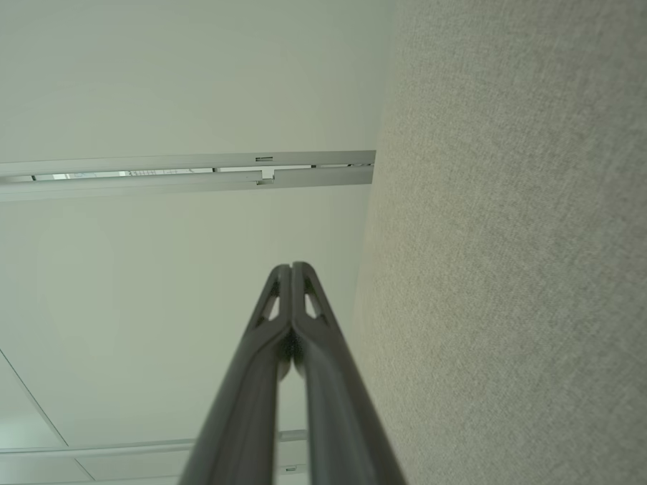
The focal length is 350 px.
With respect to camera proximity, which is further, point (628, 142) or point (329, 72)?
point (329, 72)

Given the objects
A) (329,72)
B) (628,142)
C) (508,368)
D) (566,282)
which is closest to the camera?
(628,142)

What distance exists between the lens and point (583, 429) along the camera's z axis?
15.2 centimetres

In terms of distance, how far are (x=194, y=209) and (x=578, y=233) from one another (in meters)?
0.699

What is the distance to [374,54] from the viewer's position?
655mm

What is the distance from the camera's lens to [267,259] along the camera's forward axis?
837 millimetres

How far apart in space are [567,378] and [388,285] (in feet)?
0.659

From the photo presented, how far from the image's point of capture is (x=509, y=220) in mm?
186

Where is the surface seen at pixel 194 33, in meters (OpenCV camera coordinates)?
(-0.220, -0.360, 0.583)

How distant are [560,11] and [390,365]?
29.9cm

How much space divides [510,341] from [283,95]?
0.603 meters

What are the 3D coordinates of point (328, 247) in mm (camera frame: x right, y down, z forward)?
(11, 12, 860)

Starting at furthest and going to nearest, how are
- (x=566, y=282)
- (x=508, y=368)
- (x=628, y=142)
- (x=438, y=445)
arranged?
(x=438, y=445) > (x=508, y=368) > (x=566, y=282) > (x=628, y=142)

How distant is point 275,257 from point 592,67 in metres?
0.739

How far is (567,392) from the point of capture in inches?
6.23

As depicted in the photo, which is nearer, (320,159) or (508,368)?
(508,368)

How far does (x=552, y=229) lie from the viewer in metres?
0.161

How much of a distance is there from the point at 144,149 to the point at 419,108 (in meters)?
0.577

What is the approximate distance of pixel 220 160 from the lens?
2.295 feet

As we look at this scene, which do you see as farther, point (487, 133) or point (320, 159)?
point (320, 159)

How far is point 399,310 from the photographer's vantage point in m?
0.327

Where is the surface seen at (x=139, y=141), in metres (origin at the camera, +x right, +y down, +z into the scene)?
(-0.359, -0.197, 0.655)

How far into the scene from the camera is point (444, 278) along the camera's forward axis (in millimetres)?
246
